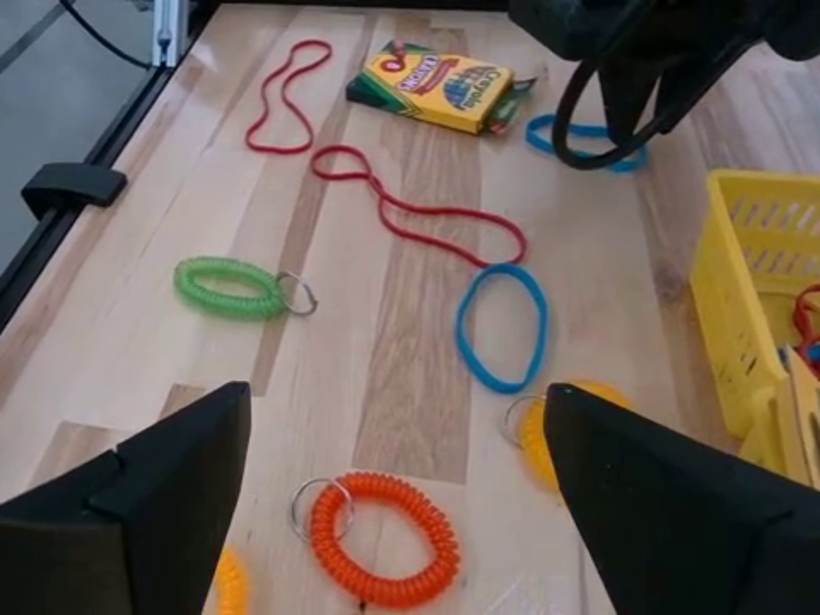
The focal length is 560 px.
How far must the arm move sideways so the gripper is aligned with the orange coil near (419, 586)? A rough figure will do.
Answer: Right by 15 mm.
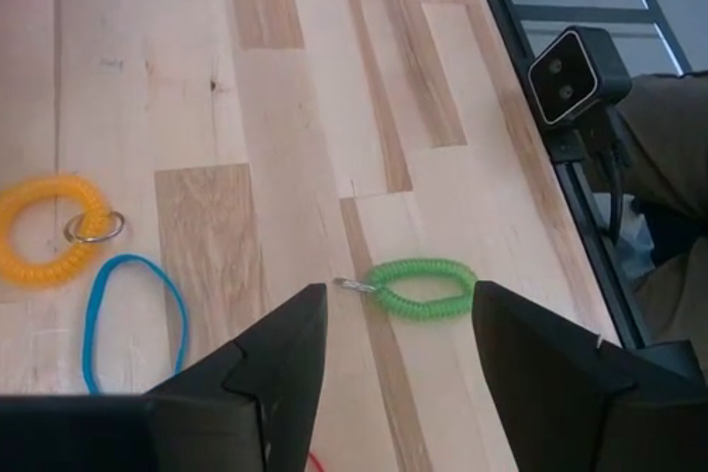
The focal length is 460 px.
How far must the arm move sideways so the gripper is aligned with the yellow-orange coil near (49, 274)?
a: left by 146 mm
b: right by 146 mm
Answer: a: left by 146 mm
